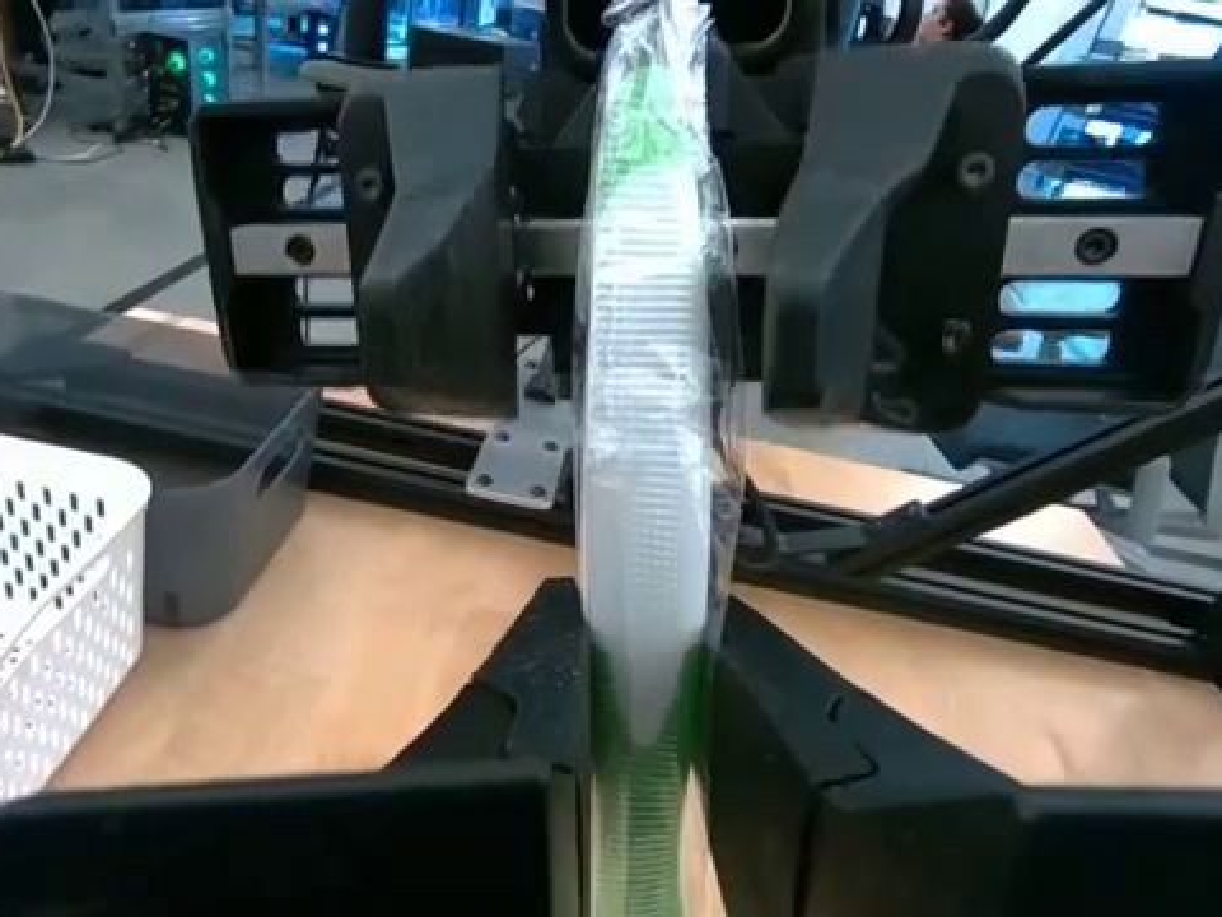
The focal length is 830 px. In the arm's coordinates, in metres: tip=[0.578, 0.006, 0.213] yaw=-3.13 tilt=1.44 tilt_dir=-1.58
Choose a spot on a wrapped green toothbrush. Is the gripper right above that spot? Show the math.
Wrapped green toothbrush: pixel (645, 459)
Where the gripper would land: (638, 610)
Offset right in the image ≈ -0.007 m
Offset up in the image ≈ -0.016 m (as if seen from straight overhead; perspective puts the point's pixel above the landing spot)
Image right, in the arm's axes = (cos(yaw), sin(yaw)) = (cos(-3.13), sin(-3.13)) = (-1.000, -0.012)
Image up, in the arm's axes = (-sin(yaw), cos(yaw)) = (0.012, -1.000)
Move = offset right · image right + offset up · image up = -0.007 · (-1.000, -0.012) + (-0.016) · (0.012, -1.000) = (0.007, 0.016) m
Goal = tip + move = (0.578, 0.006) + (0.007, 0.016) = (0.585, 0.022) m
Length of the move = √(0.007² + 0.016²) = 0.017 m
Lined up (within 0.02 m)? 0.017 < 0.02, so yes
